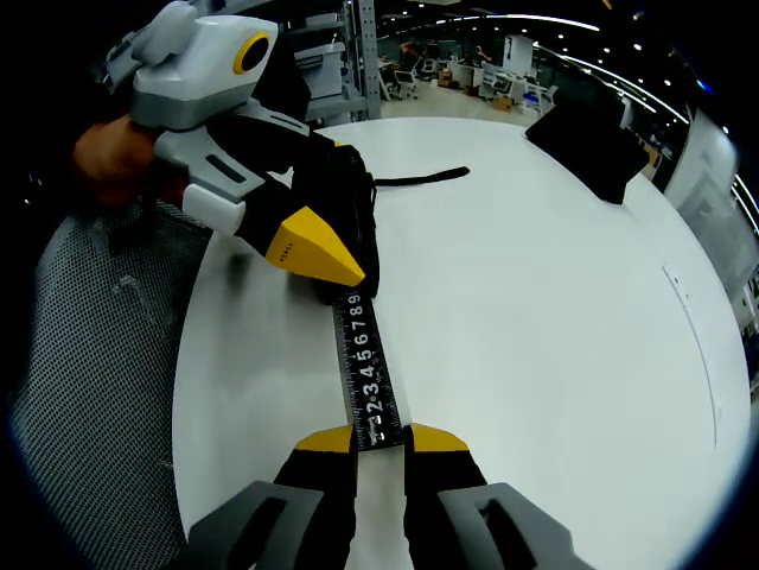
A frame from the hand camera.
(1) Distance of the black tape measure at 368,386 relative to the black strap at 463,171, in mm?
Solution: ~263 millimeters
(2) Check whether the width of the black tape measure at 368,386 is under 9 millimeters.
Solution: No
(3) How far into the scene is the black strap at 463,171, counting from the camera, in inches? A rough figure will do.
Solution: ~10 inches
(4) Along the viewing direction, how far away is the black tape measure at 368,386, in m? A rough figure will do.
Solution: ~0.12 meters
